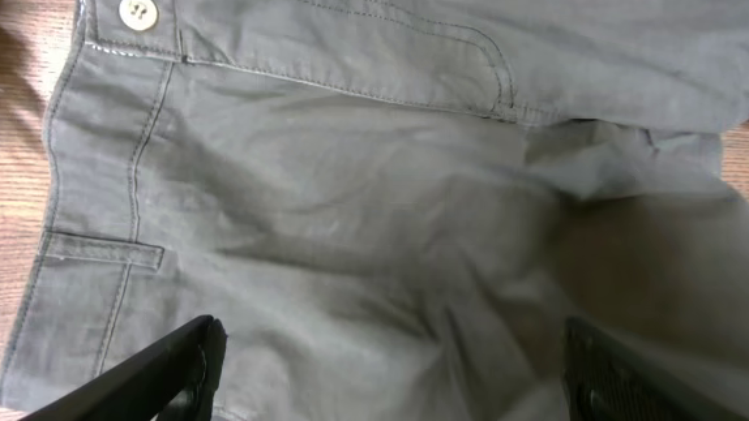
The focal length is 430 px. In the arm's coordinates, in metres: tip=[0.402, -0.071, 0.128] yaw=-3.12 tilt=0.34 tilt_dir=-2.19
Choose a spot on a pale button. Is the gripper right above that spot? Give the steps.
Pale button: at (138, 11)
Spot straight below the gripper: (339, 203)
Error right in the picture ≈ -0.087 m
Error up in the picture ≈ 0.092 m
Picture right, in the arm's axes = (cos(yaw), sin(yaw)) = (cos(-3.12), sin(-3.12)) = (-1.000, -0.022)
Picture up, in the arm's axes = (-sin(yaw), cos(yaw)) = (0.022, -1.000)
Move = error right * picture right + error up * picture up = -0.087 * (-1.000, -0.022) + 0.092 * (0.022, -1.000) = (0.089, -0.090) m
Target = tip + move = (0.402, -0.071) + (0.089, -0.090) = (0.491, -0.161) m
Length of the move = sqrt(0.089^2 + (-0.090)^2) = 0.127 m
Lined up (within 0.02 m)? 0.127 >= 0.02, so no
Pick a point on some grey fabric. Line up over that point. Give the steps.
Grey fabric: at (292, 197)
Spot straight below the gripper: (339, 203)
Error right in the picture ≈ -0.025 m
Error up in the picture ≈ 0.005 m
Picture right, in the arm's axes = (cos(yaw), sin(yaw)) = (cos(-3.12), sin(-3.12)) = (-1.000, -0.022)
Picture up, in the arm's axes = (-sin(yaw), cos(yaw)) = (0.022, -1.000)
Move = error right * picture right + error up * picture up = -0.025 * (-1.000, -0.022) + 0.005 * (0.022, -1.000) = (0.025, -0.004) m
Target = tip + move = (0.402, -0.071) + (0.025, -0.004) = (0.427, -0.075) m
Length of the move = sqrt(0.025^2 + (-0.004)^2) = 0.025 m
Lined up before moving (within 0.02 m)? 0.025 >= 0.02, so no
